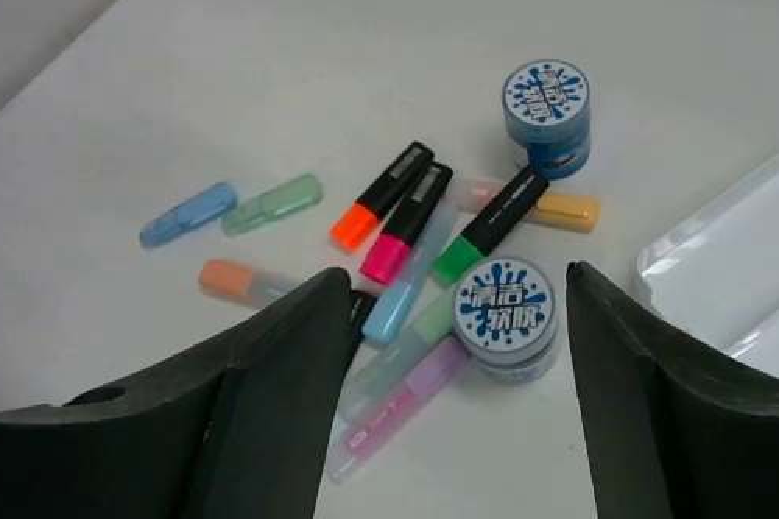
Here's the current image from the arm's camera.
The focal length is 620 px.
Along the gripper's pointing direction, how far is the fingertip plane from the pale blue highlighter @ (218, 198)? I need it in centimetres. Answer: 24.7
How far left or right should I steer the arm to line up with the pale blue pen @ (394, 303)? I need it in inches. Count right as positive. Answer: -2.1
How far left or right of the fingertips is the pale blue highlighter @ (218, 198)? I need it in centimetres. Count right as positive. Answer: -21.0
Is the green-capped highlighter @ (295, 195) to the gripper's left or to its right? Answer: left
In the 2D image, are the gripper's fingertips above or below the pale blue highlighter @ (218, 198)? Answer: Below.
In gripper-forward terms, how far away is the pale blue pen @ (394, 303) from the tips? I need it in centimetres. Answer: 14.2
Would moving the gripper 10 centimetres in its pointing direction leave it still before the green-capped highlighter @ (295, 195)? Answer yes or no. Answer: Yes.
